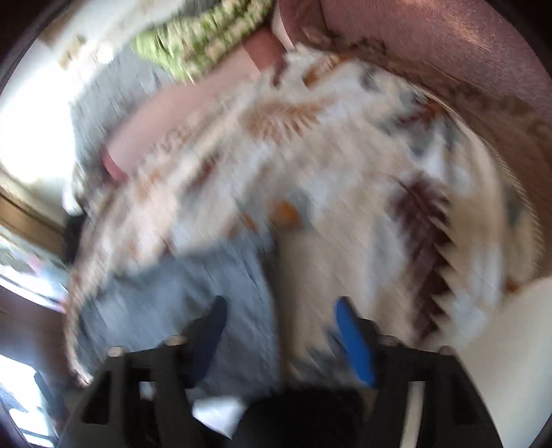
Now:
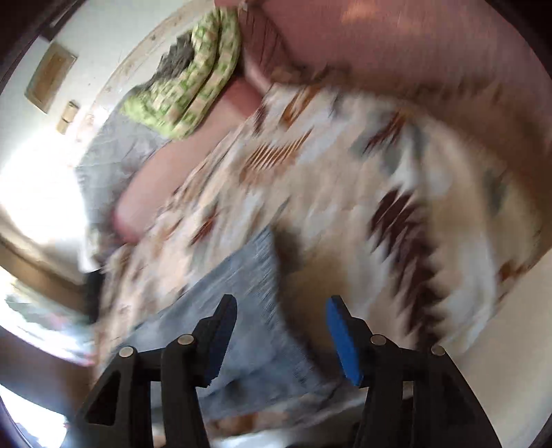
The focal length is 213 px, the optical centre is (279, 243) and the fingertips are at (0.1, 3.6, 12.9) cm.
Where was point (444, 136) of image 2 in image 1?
[476, 142]
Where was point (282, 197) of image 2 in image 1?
[295, 155]
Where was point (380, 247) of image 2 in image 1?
[396, 228]
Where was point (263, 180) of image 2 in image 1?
[275, 134]
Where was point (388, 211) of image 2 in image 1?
[410, 194]
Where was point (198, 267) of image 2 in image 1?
[192, 217]
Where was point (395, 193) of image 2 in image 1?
[420, 178]
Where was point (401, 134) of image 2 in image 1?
[433, 121]
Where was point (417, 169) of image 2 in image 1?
[445, 161]
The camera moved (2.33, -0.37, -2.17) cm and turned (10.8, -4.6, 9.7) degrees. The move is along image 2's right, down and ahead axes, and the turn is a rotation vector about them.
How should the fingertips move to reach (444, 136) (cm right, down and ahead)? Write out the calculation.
Same point in image 1: (476, 142)
Lens distortion: too large to triangulate
Depth by eye ~ 16.5 cm
Right of the camera ~ 19.0 cm
Down from the camera ~ -12.2 cm
Offset = (right, down, depth) - fingertips = (19.0, -12.2, 16.5) - (0.1, 3.6, 12.9) = (18.9, -15.8, 3.6) cm
Between the fingers? no
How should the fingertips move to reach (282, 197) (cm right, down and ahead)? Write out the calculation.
Same point in image 1: (295, 155)
Lens distortion: small
With the camera's turn undone = (295, 155) rotated by (-10.8, 4.6, -9.7) degrees = (300, 196)
Parallax in x = 300 - 282 = 18 px
Pixels from centre = 300 - 279 = 21 px
Depth = (focal length * move right - pixels from centre * move ahead) / parallax = (213 * 2.33 - 21 * (-2.17)) / 18 = (496.29 - (-45.57)) / 18 = 541.86 / 18 = 30.1 cm
Right of the camera = (x - centre x) * depth / focal length = (282 - 279) * 30.1 / 213 = 0.4 cm
Down from the camera = (y - centre y) * depth / focal length = (197 - 243) * 30.1 / 213 = -6.5 cm
Offset = (right, down, depth) - fingertips = (0.4, -6.5, 30.1) - (0.1, 3.6, 12.9) = (0.3, -10.1, 17.2) cm
Between the fingers? no
